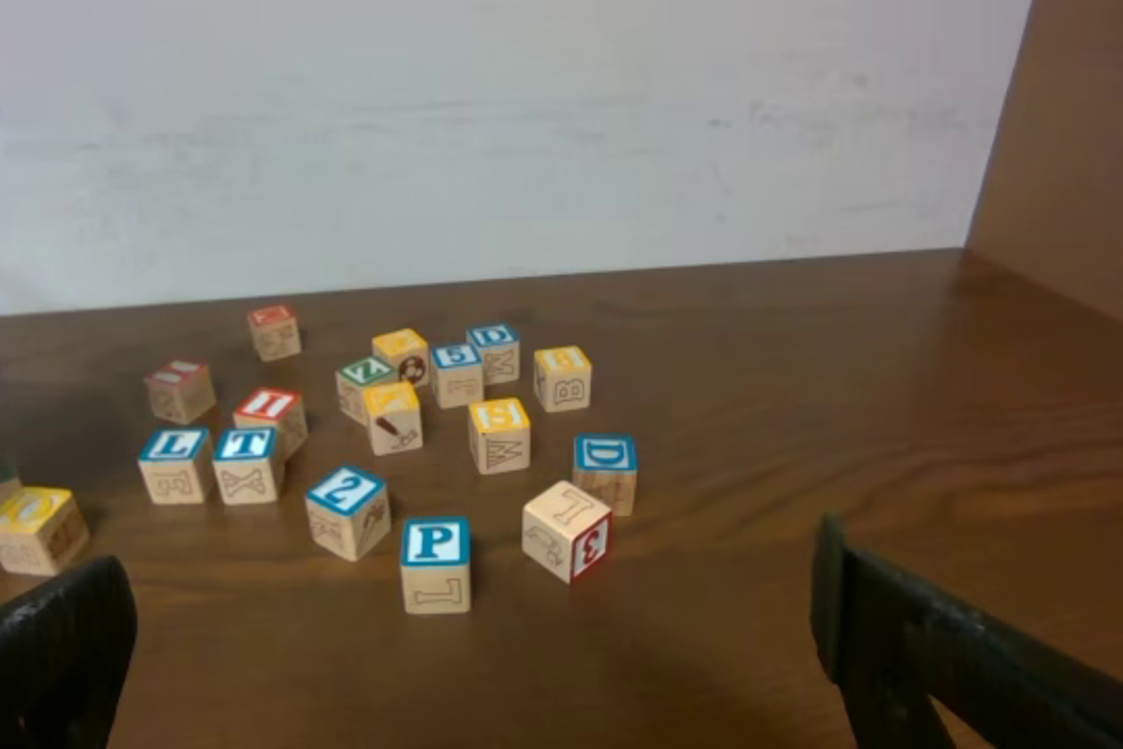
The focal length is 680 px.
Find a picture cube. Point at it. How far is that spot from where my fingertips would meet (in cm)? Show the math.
Where the fingertips would meet: pixel (466, 619), depth ≈ 9.5 cm
Picture cube: pixel (346, 500), depth ≈ 32.5 cm
Ahead = object depth − fingertip depth = 32.5 − 9.5 = 23.0 cm
Right of the fingertips ≈ -5.8 cm
Down from the fingertips ≈ 2.7 cm
Total distance = √(ahead² + right² + down²) = √(23.0² + (-5.8)² + 2.7²) = 23.9 cm
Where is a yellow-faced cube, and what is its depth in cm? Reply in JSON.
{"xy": [38, 531], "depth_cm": 31.3}
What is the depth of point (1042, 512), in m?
0.344
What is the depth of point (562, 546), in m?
0.306
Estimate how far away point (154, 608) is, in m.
0.311
